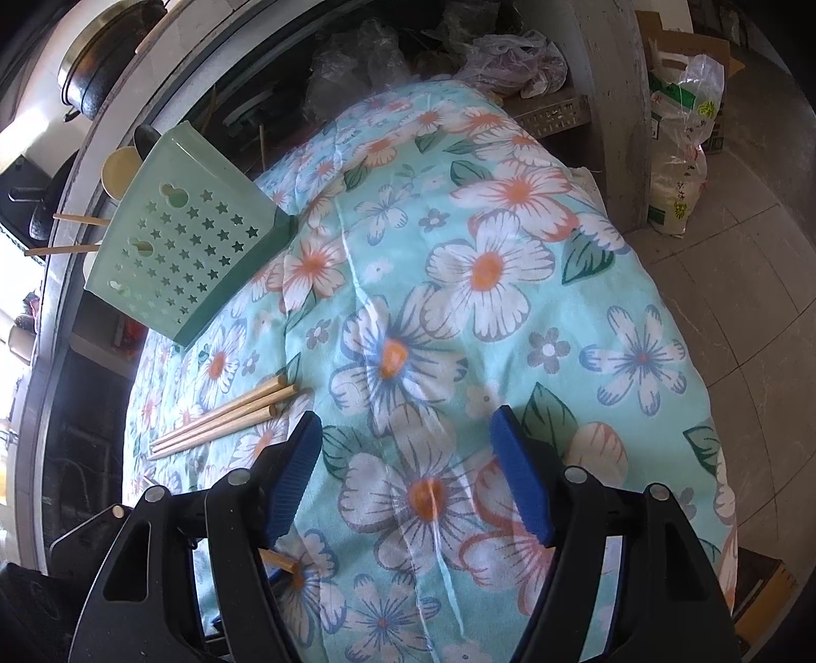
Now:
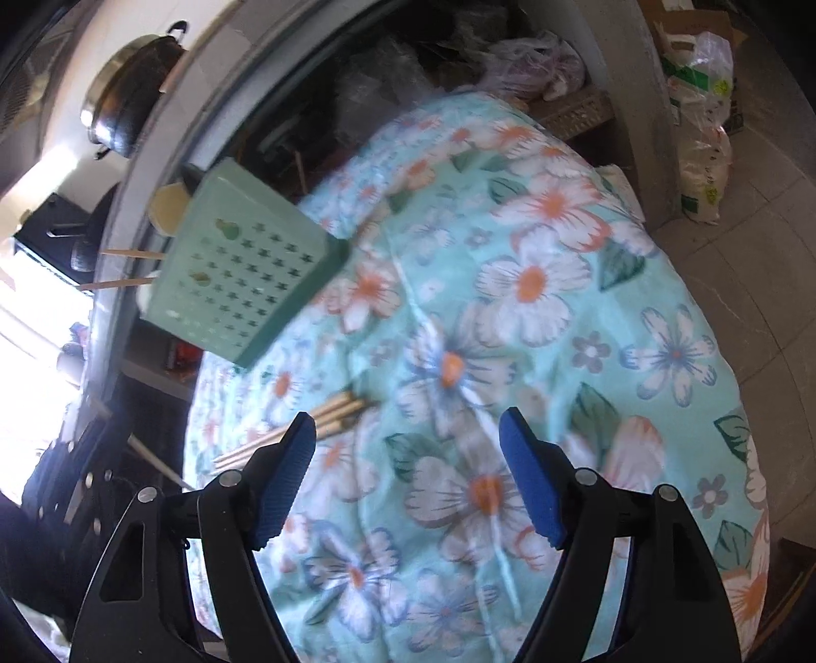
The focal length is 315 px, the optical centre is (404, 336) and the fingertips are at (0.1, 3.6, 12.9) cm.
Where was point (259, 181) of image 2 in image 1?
[215, 150]
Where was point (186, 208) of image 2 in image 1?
[137, 171]
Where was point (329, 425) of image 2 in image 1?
[260, 412]
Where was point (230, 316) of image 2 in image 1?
[171, 290]
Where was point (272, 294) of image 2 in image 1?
[214, 268]
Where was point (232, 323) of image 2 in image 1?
[173, 297]
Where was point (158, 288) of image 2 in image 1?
[101, 257]
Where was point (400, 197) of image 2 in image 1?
[356, 174]
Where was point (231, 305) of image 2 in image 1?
[172, 278]
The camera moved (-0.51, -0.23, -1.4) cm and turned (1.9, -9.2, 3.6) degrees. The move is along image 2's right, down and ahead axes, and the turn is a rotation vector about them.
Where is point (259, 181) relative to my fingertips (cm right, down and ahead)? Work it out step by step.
Match in image 1: (215, 150)
Lens distortion: too large to triangulate
Depth by eye ≈ 22.2 cm
Right of the camera ≈ -12.2 cm
Down from the camera ≈ -13.1 cm
Offset = (right, down, depth) - fingertips = (-12.2, -13.1, 22.2) - (0.1, 3.6, 12.9) = (-12.3, -16.7, 9.3) cm
Between the fingers? no
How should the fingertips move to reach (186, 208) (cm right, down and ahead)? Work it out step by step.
Match in image 1: (137, 171)
Lens distortion: too large to triangulate
Depth by eye ≈ 19.8 cm
Right of the camera ≈ -18.0 cm
Down from the camera ≈ -10.7 cm
Offset = (right, down, depth) - fingertips = (-18.0, -10.7, 19.8) - (0.1, 3.6, 12.9) = (-18.1, -14.3, 6.9) cm
Between the fingers? no
